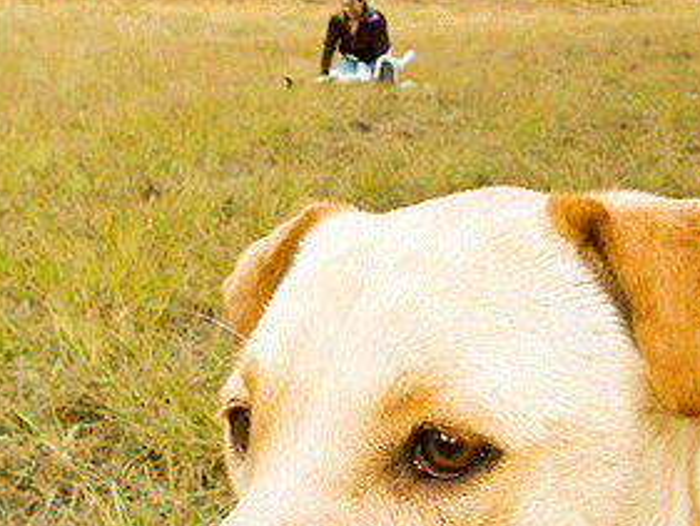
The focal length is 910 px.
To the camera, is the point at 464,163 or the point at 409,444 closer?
the point at 409,444

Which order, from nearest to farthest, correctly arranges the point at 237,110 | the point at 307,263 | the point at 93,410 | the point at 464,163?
the point at 307,263 → the point at 93,410 → the point at 464,163 → the point at 237,110

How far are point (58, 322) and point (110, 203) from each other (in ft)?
6.23

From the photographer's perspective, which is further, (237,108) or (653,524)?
(237,108)

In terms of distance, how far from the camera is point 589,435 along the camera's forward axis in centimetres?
140

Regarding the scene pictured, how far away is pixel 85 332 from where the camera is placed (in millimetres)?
3429

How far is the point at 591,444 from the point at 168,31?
17.2 meters

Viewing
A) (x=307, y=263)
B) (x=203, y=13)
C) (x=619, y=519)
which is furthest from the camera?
(x=203, y=13)

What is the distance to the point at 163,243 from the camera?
4489 millimetres

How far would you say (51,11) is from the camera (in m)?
20.0

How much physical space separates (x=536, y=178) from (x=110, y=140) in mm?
3284

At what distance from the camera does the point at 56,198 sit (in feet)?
17.8

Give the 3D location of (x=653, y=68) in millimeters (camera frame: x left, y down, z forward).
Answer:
(-3187, -2028, 10454)

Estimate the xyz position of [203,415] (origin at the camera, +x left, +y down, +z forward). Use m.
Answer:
(0.50, 0.52, 3.04)

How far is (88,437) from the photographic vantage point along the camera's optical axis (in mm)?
3053

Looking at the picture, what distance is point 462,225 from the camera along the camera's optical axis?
67.4 inches

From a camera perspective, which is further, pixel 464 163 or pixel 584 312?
pixel 464 163

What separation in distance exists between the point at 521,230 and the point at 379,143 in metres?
5.62

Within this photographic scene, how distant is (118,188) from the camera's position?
18.1 feet

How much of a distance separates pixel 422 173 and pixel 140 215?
1843 millimetres

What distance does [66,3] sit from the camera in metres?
22.1

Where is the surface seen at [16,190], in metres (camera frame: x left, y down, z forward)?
(2.10, -0.46, 5.59)

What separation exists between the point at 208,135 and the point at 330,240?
529 centimetres
